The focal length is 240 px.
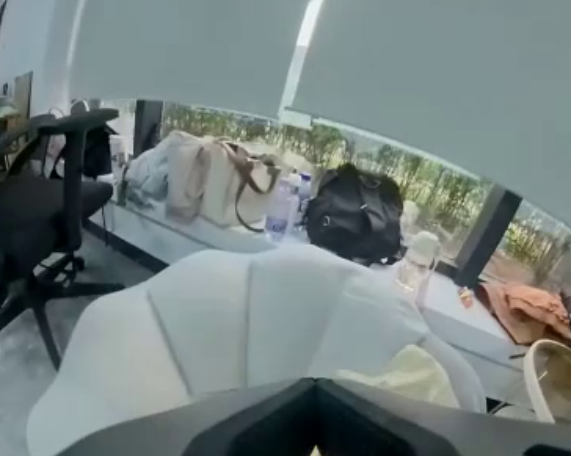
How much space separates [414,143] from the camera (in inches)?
25.96

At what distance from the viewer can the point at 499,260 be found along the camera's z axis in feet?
2.698

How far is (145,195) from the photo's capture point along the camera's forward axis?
0.802 meters

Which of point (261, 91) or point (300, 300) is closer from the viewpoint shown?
point (300, 300)

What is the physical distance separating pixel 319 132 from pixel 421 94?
1.821ft

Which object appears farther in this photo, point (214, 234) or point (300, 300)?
point (214, 234)

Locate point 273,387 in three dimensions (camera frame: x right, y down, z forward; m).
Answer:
(-0.006, 0.066, 0.085)

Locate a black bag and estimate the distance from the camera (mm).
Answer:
(352, 213), 745 mm

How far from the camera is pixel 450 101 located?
0.584 meters

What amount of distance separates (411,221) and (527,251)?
0.576 metres

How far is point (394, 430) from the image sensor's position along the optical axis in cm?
5.1

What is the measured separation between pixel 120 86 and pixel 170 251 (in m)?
0.921

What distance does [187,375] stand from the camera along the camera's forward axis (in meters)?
0.420

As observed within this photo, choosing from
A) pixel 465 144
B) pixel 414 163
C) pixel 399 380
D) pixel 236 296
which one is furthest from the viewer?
pixel 414 163

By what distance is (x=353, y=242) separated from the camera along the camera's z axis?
2.316 ft

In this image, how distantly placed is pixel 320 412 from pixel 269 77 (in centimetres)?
92.5

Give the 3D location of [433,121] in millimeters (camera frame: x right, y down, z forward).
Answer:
(432, -337, 620)

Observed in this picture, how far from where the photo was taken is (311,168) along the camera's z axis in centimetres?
114.7
